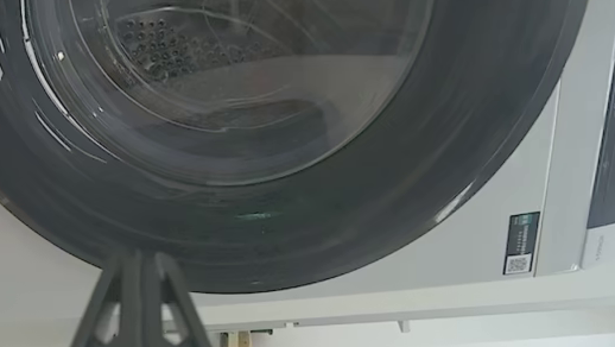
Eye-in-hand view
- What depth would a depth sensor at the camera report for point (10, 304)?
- 54.4 centimetres
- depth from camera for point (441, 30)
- 48.2 centimetres
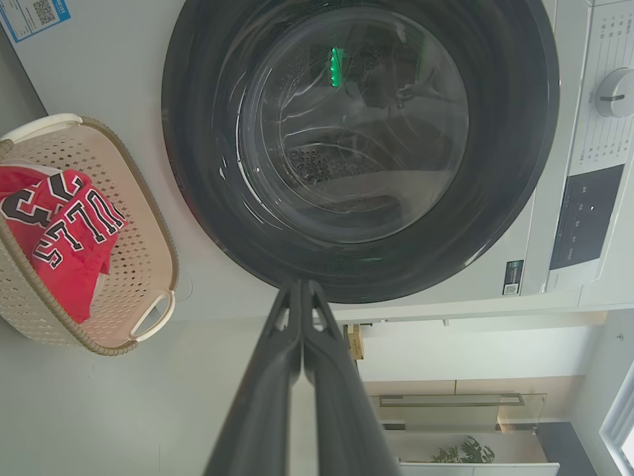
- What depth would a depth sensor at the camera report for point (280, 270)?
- 50.0 centimetres
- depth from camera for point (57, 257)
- 35.9 centimetres
